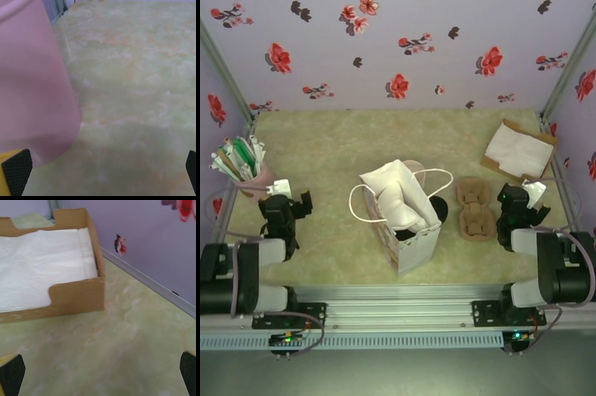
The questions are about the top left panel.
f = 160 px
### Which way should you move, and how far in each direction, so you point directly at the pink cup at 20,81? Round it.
5 cm to the left and 3 cm up in the end effector's frame.

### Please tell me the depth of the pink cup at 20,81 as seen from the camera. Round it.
About 10 cm.

